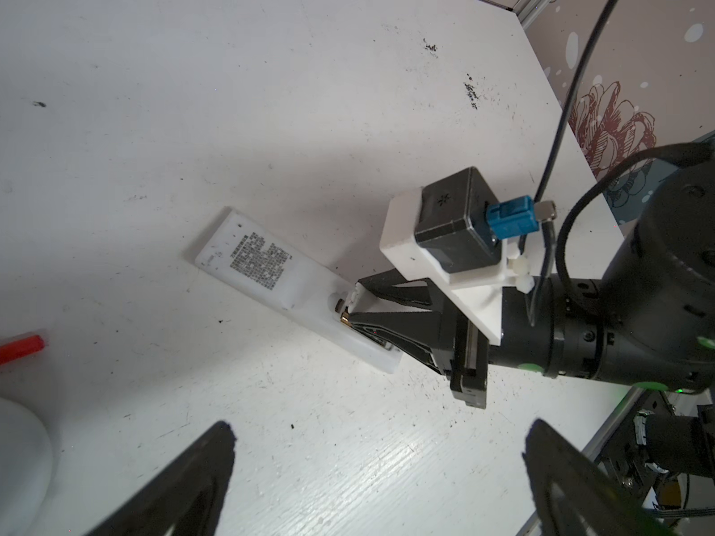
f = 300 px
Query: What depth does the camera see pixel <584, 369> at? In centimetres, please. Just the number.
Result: 16.4
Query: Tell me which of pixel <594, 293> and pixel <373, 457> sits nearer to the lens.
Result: pixel <594, 293>
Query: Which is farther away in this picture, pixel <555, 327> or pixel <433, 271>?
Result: pixel <555, 327>
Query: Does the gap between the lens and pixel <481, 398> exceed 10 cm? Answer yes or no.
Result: Yes
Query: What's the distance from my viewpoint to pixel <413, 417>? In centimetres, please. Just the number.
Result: 27.6
